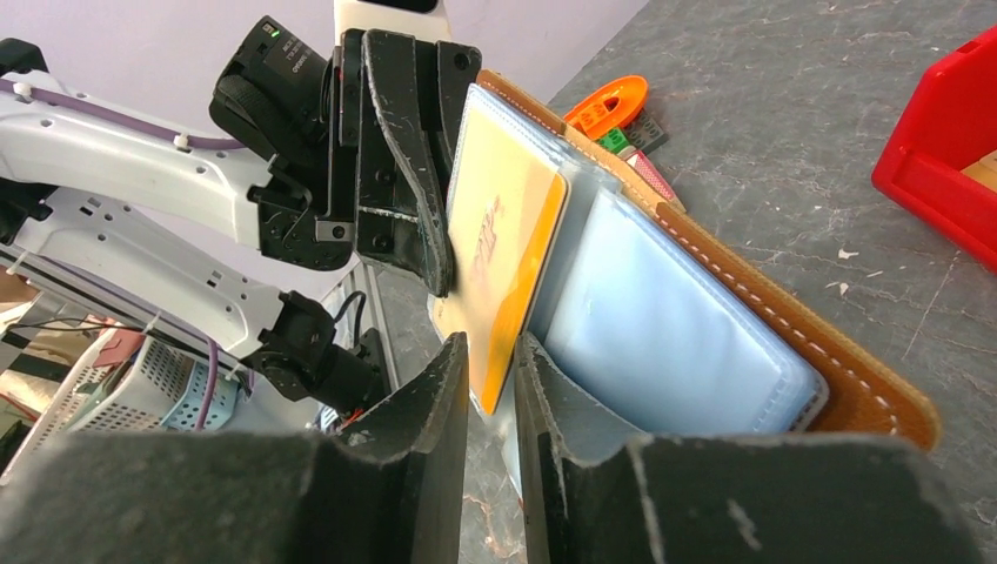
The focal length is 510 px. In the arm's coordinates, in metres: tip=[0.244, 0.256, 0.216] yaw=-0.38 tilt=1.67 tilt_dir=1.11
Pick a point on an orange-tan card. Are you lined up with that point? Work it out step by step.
Orange-tan card: pixel (510, 187)
Where the gripper would land if lowered straight down: (498, 347)
Error right in the picture ≈ 0.027 m
Error up in the picture ≈ 0.023 m
Picture right, in the arm's axes = (cos(yaw), sin(yaw)) = (cos(-0.38), sin(-0.38)) = (0.929, -0.371)
Picture up, in the arm's axes = (-sin(yaw), cos(yaw)) = (0.371, 0.929)
Move = error right × picture right + error up × picture up = 0.027 × (0.929, -0.371) + 0.023 × (0.371, 0.929) = (0.034, 0.011) m
Goal = tip + move = (0.244, 0.256) + (0.034, 0.011) = (0.278, 0.267) m
Distance to move = √(0.034² + 0.011²) = 0.036 m
Lined up (within 0.02 m)? 0.036 ≥ 0.02, so no
